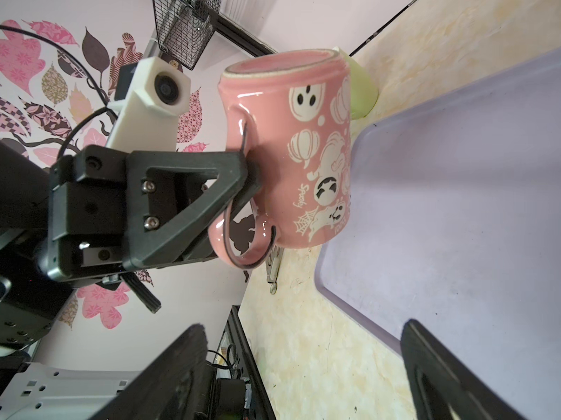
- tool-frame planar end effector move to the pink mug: 0.4 inches to the left, then 3.2 inches up
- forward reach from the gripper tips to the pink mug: 2.6 inches
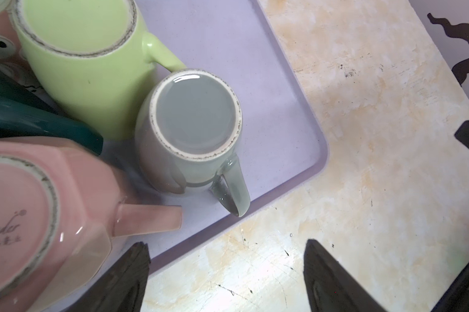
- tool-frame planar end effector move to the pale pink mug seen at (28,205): 2.8 inches to the left, then 1.3 inches up
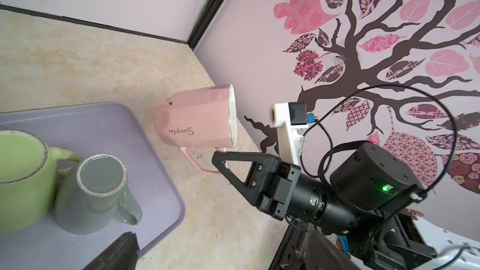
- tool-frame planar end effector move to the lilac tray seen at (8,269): 9.2 inches to the left, then 5.0 inches down
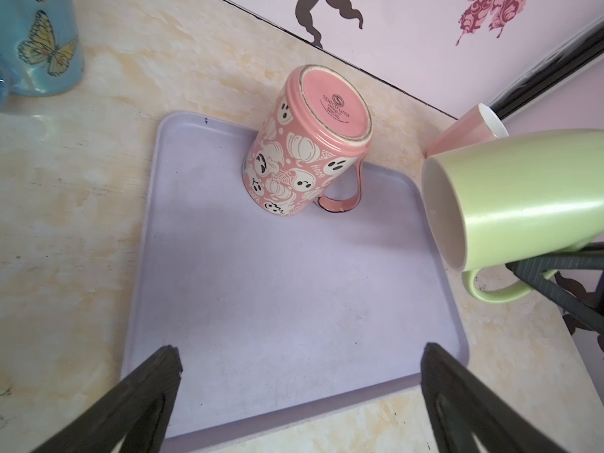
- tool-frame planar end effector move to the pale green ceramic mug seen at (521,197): 5.5 inches to the right, then 1.1 inches up
